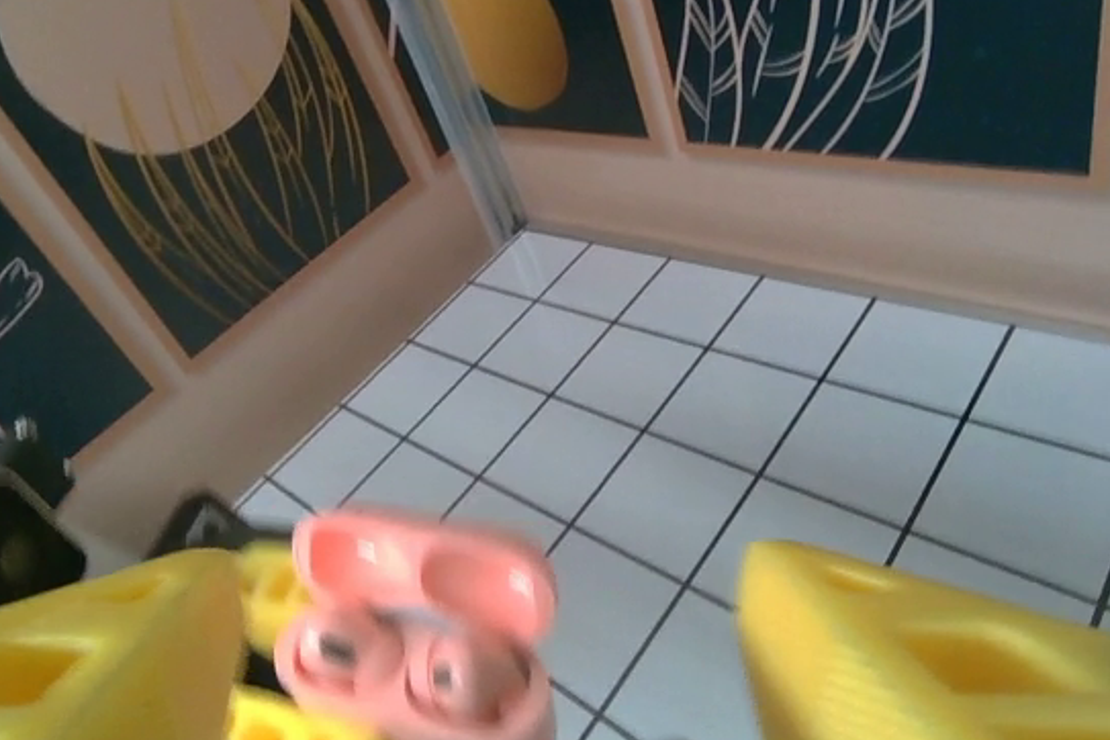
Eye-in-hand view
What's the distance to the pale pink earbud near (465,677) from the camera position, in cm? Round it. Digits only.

15

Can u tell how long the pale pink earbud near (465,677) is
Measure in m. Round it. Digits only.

0.02

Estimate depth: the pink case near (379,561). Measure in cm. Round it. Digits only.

17

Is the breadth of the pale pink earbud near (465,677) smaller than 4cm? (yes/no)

yes

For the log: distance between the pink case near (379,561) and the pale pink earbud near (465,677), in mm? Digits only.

32

